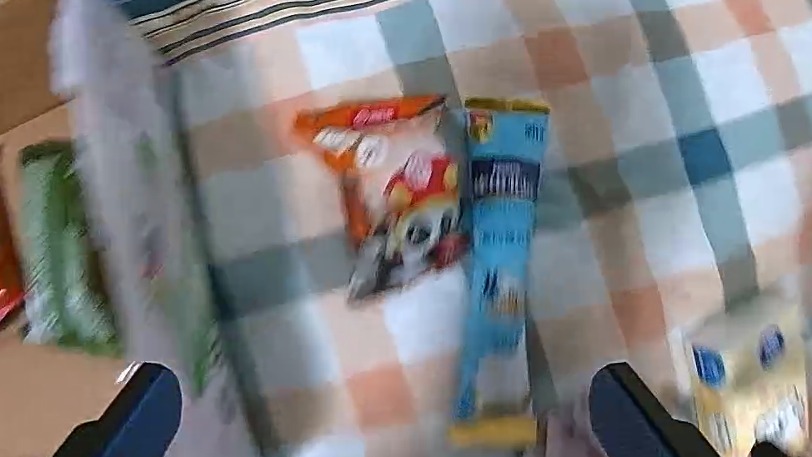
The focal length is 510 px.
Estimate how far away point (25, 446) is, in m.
0.242
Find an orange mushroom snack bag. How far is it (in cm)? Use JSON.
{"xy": [398, 175], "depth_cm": 20.4}
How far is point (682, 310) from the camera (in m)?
0.242
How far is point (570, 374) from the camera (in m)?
0.241
